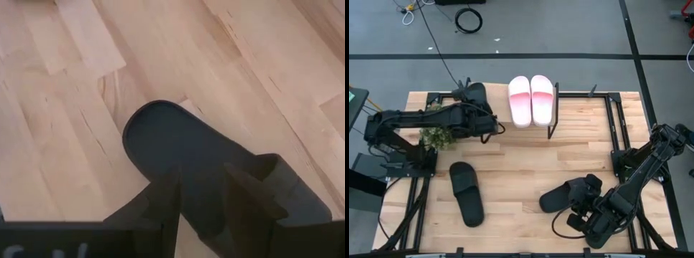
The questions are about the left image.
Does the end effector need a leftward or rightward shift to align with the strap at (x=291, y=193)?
right
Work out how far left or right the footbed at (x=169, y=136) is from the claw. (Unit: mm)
25 to the left
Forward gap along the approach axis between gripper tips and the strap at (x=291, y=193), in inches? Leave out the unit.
2.9
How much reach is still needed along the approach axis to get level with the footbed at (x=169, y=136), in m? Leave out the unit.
0.135
